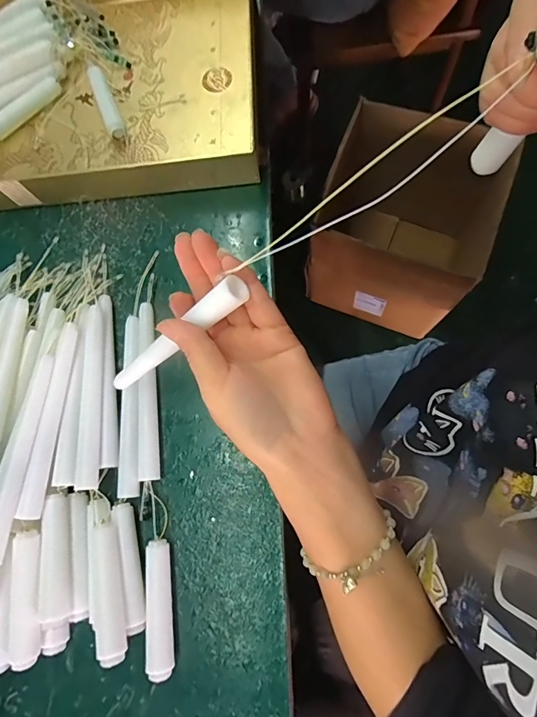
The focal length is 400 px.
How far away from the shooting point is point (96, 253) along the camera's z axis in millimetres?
377

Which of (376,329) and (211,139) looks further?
(376,329)

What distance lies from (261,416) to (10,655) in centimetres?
25.5

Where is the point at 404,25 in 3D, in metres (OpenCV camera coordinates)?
(0.265, -0.650, 0.783)

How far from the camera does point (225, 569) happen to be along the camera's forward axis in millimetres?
311

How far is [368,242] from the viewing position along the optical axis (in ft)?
2.516

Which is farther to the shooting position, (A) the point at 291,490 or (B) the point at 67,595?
(B) the point at 67,595

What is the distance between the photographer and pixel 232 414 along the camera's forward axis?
0.222 meters

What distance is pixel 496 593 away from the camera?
21.2cm

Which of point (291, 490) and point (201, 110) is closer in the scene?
point (291, 490)

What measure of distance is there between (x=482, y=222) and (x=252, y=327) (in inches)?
23.77

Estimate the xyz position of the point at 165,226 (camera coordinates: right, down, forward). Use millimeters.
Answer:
(-98, -124, 379)

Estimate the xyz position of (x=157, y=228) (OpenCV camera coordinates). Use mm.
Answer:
(-106, -123, 380)

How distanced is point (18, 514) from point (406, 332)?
100.4 cm

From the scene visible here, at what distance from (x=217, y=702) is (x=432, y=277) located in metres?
0.729

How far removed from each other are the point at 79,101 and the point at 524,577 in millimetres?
544

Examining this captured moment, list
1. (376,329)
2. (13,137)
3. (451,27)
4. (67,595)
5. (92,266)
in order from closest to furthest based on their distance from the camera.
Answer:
(67,595), (92,266), (13,137), (451,27), (376,329)

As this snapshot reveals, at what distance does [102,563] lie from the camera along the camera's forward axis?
0.296 m

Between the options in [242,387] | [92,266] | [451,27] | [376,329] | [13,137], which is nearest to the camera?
[242,387]

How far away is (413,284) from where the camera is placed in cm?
83.3

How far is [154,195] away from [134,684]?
0.411 metres

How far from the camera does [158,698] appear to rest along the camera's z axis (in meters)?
0.298

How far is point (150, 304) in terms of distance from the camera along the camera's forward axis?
1.166ft
